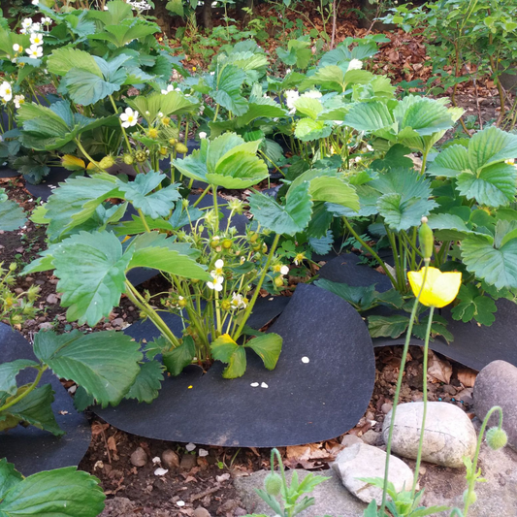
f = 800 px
The depth at the serrated green leaf at pixel <92, 361> is 868 millimetres.
Of the yellow flower at pixel <436, 286> and the spot at <483, 298>, the one with the larger depth is the spot at <483, 298>.
The camera sees the black grow mat at pixel <267, 391> at a depth of 1009 millimetres.
The spot at <188, 347> is at a depth of 996 millimetres.
The z-distance from the camera to the spot at <498, 184> is 981 millimetres.
Looking through the camera, the spot at <357, 327> is about 1083 millimetres away.
